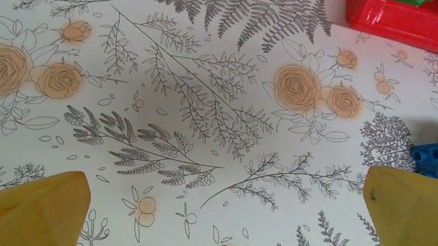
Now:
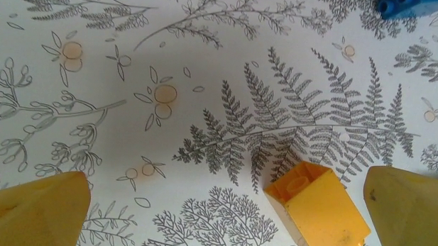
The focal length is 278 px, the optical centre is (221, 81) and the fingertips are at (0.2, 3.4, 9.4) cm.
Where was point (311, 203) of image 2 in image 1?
out of view
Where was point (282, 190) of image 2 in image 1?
out of view
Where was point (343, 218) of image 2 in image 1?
out of view
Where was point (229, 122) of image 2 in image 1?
out of view
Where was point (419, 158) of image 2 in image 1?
out of view
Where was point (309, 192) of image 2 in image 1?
out of view
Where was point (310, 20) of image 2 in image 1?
[356, 184]
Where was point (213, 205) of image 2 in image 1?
out of view
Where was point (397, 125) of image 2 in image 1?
out of view
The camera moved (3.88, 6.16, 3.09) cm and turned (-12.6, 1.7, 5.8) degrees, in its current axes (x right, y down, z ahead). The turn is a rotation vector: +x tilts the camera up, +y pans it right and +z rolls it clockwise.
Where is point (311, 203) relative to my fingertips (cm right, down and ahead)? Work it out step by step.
Same point in image 1: out of view, so can't triangulate
Depth by eye ≈ 13.7 cm
Right of the camera = (x - centre x) * depth / focal length = (311 - 221) * 13.7 / 278 = 4.4 cm
Down from the camera = (y - centre y) * depth / focal length = (203 - 81) * 13.7 / 278 = 6.0 cm
Offset = (right, down, depth) - fingertips = (4.4, 6.0, 13.7) - (0.2, 3.4, 9.4) = (4.2, 2.6, 4.3) cm
If I closed now, would that point be between the fingertips? no
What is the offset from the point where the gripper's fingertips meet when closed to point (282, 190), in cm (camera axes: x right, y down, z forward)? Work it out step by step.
Same point in image 1: out of view, so can't triangulate
Depth by eye ≈ 15.0 cm
Right of the camera = (x - centre x) * depth / focal length = (282 - 221) * 15.0 / 278 = 3.3 cm
Down from the camera = (y - centre y) * depth / focal length = (190 - 81) * 15.0 / 278 = 5.9 cm
Offset = (right, down, depth) - fingertips = (3.3, 5.9, 15.0) - (0.2, 3.4, 9.4) = (3.1, 2.5, 5.6) cm
If I closed now, would that point be between the fingertips? no
